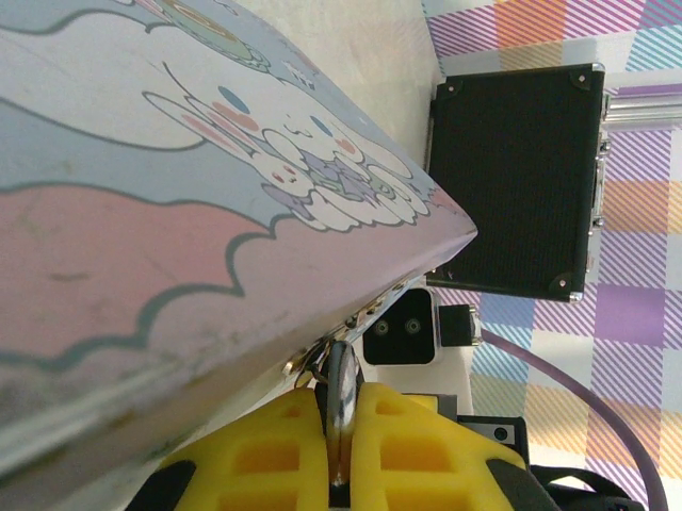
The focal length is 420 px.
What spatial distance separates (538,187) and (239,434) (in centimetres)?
54.8

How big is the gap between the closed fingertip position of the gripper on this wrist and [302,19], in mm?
284

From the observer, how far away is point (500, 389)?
686mm

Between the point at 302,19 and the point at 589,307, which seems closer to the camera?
the point at 302,19

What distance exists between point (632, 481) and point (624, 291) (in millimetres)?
274

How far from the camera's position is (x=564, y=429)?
0.634m

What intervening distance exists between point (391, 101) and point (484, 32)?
263mm

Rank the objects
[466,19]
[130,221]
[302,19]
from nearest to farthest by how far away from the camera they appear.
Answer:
[130,221], [302,19], [466,19]

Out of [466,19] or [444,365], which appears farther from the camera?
[466,19]

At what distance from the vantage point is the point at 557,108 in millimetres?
525

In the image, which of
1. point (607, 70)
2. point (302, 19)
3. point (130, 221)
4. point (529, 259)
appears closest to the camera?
point (130, 221)

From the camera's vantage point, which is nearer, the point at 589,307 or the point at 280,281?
the point at 280,281

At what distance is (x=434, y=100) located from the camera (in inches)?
23.67

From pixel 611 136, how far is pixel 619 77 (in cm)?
10.4

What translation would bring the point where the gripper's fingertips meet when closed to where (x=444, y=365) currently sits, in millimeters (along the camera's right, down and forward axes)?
(59, 24, 133)

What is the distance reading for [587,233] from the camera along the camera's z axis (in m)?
0.506

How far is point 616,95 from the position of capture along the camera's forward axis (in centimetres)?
69.1

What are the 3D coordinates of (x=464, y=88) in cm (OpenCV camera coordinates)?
(18.0, -23.5, 58.1)

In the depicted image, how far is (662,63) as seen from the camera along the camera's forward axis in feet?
1.997

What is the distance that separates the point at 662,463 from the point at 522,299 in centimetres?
28.7

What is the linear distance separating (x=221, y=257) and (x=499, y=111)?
582 mm

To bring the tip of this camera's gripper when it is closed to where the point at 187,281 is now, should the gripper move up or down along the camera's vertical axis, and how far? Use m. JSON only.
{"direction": "up", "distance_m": 0.032}

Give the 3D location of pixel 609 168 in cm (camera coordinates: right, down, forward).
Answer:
(46.5, -15.0, 70.4)

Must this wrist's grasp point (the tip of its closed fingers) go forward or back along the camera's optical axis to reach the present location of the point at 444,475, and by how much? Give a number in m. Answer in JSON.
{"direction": "back", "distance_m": 0.034}

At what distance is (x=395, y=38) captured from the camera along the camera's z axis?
46.1cm

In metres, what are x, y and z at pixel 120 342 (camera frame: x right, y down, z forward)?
(-0.024, 0.009, 0.046)

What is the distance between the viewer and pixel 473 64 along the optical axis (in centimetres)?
67.8
